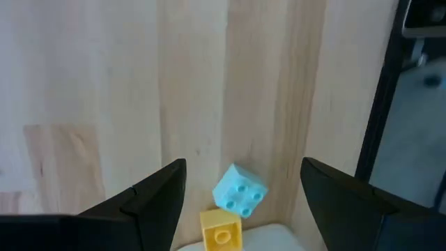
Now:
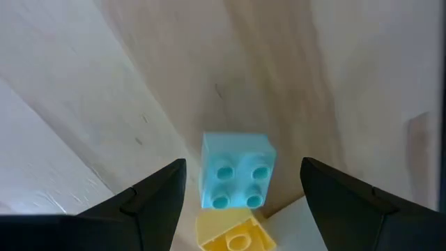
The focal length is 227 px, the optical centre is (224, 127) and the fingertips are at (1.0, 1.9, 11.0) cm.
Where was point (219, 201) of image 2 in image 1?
[230, 203]
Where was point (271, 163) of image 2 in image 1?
[266, 192]
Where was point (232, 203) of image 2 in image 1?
[235, 207]
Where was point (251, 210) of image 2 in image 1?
[241, 217]
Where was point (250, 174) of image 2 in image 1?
[252, 195]
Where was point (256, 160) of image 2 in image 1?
[260, 187]
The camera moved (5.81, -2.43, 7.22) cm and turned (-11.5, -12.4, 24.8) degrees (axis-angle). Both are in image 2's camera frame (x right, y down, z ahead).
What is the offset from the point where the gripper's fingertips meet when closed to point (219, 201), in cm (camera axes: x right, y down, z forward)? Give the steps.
In image 1: (230, 203)
Lens distortion: small
With the camera's turn undone = (230, 203) rotated by (11.5, 12.4, -24.8) degrees = (300, 138)
Disparity in x = 300 − 219 = 81 px
Pixels from centre = 300 − 224 = 76 px
Depth = (focal length × move right − pixels from centre × move ahead) ÷ disparity = (227 × 5.81 − 76 × 7.22) ÷ 81 = (1318.87 − 548.72) ÷ 81 = 770.15 ÷ 81 = 9.5 cm
Right of the camera = (x − centre x) × depth ÷ focal length = (219 − 224) × 9.5 ÷ 227 = -0.2 cm
Down from the camera = (y − centre y) × depth ÷ focal length = (201 − 127) × 9.5 ÷ 227 = 3.1 cm
From the fingertips = (right, down, depth) − fingertips = (-0.2, 3.1, 9.5) − (1.0, 1.9, 11.0) = (-1.2, 1.2, -1.5) cm
Would closing now pinch that exact spot? yes
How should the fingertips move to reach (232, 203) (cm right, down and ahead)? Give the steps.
In image 1: (235, 207)
Lens distortion: small
With the camera's turn undone = (235, 207) rotated by (11.5, 12.4, -24.8) degrees = (306, 140)
Disparity in x = 306 − 232 = 74 px
Pixels from centre = 306 − 224 = 82 px
Depth = (focal length × move right − pixels from centre × move ahead) ÷ disparity = (227 × 5.81 − 82 × 7.22) ÷ 74 = (1318.87 − 592.04) ÷ 74 = 726.83 ÷ 74 = 9.8 cm
Right of the camera = (x − centre x) × depth ÷ focal length = (232 − 224) × 9.8 ÷ 227 = 0.3 cm
Down from the camera = (y − centre y) × depth ÷ focal length = (203 − 127) × 9.8 ÷ 227 = 3.3 cm
From the fingertips = (right, down, depth) − fingertips = (0.3, 3.3, 9.8) − (1.0, 1.9, 11.0) = (-0.7, 1.4, -1.2) cm
Would closing now pinch that exact spot? yes
